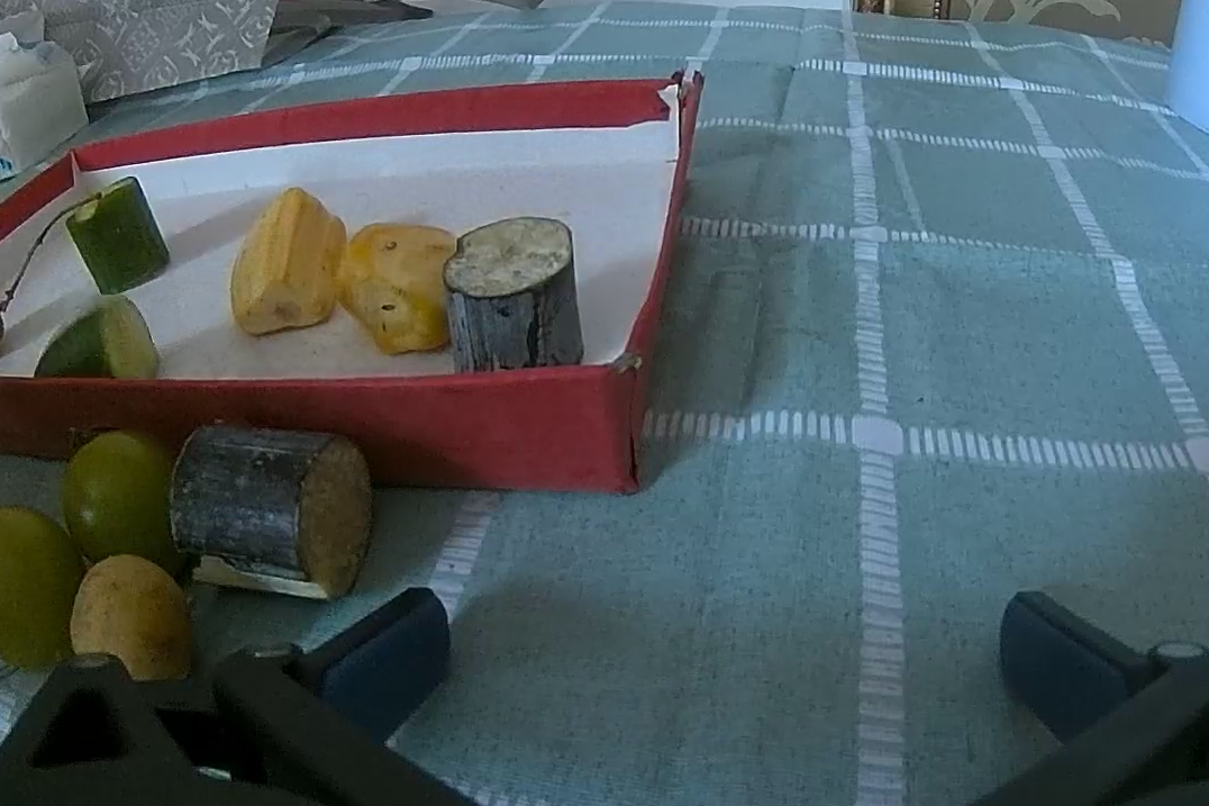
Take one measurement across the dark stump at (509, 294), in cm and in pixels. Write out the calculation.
Actual size ≈ 3.2 cm
Edge pixels: (448, 300), (575, 288)
Size in pixels = √((575 - 448)² + (300 - 288)²) = 128 px
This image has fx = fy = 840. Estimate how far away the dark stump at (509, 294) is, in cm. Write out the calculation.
Depth = focal length × actual size / size in pixels = 840 × 3.2 / 128 = 21.0 cm
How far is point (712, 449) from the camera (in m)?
0.199
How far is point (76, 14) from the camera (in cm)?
45.1
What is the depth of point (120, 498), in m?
0.144
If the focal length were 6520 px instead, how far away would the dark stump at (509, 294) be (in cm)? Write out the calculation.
Depth = focal length × actual size / size in pixels = 6520 × 3.2 / 128 = 163.0 cm
